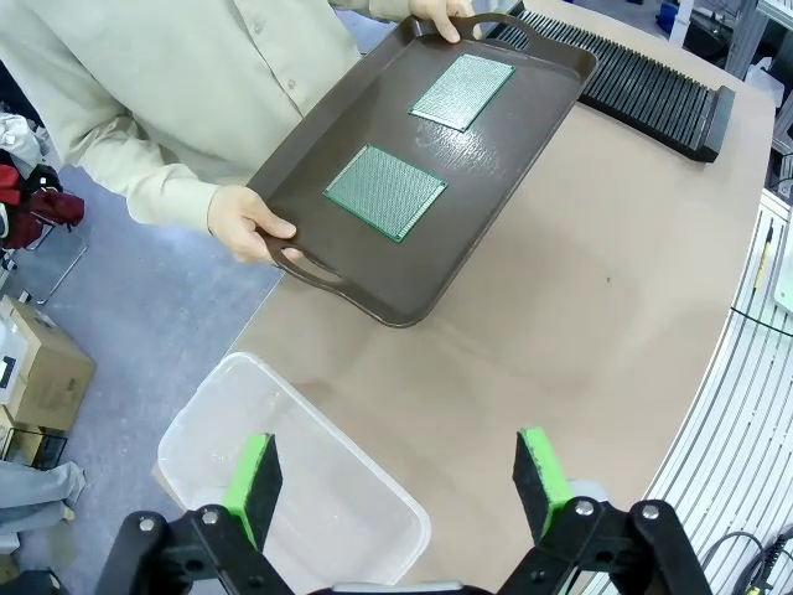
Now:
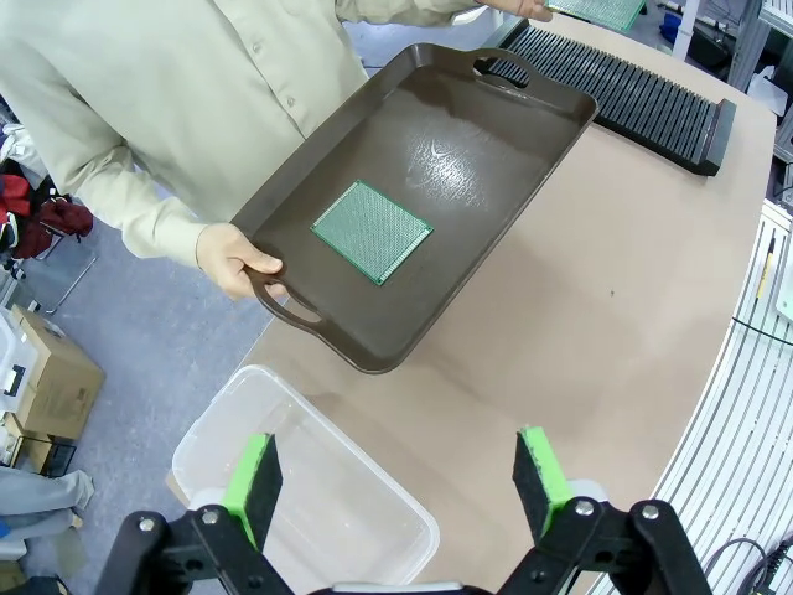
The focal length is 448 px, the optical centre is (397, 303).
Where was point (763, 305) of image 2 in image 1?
[761, 295]
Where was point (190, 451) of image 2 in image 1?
[176, 442]
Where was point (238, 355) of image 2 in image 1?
[227, 343]
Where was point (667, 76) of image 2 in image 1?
[664, 61]
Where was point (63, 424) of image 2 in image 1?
[54, 415]
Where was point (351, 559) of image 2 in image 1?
[341, 552]
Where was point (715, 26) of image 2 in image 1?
[712, 17]
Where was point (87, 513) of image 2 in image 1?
[78, 505]
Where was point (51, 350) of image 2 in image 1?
[41, 340]
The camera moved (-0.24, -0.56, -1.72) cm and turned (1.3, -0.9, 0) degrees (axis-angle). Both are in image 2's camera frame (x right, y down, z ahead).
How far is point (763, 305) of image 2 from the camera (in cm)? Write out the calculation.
Same point in image 1: (761, 295)
Lens distortion: too large to triangulate
Depth ≈ 62.8 cm
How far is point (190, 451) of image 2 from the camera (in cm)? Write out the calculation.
Same point in image 1: (176, 442)
Lens distortion: too large to triangulate
Depth ≈ 53.6 cm
